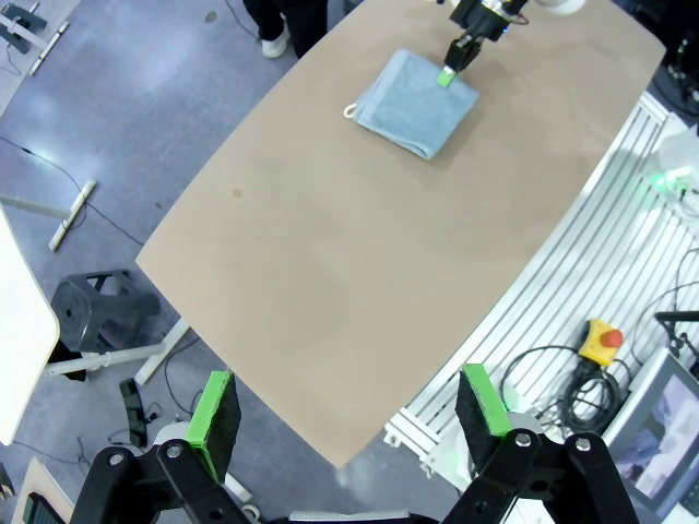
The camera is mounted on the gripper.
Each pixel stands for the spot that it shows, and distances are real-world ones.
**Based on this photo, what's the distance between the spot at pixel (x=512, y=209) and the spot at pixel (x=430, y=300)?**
0.220 m

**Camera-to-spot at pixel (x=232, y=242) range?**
0.737 m

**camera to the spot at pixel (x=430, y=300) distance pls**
0.671 m

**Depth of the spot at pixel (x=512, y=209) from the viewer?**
0.659 m

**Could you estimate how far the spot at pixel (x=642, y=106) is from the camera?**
0.749 m

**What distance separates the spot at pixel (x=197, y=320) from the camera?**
0.738 m

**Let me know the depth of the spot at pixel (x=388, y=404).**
0.667 m

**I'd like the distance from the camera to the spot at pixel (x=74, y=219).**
1.881 m

